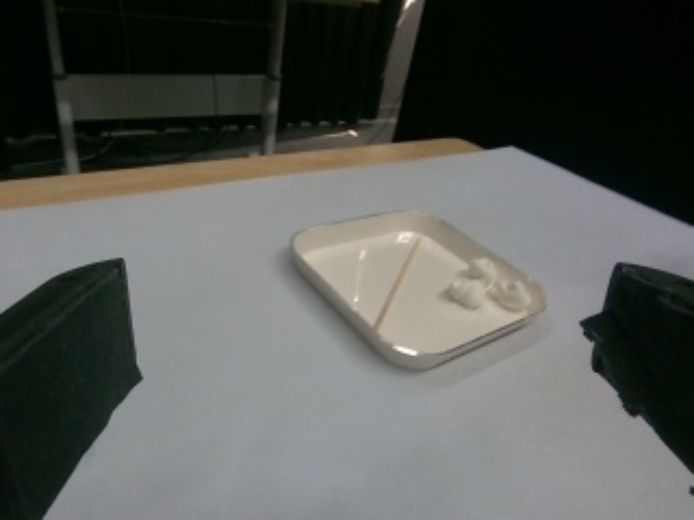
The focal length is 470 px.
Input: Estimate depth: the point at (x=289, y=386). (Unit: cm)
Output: 25.5 centimetres
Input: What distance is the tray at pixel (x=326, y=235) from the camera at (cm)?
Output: 37.6 centimetres
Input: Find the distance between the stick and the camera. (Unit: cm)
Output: 35.6 centimetres
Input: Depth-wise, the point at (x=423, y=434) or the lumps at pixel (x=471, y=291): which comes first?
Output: the point at (x=423, y=434)
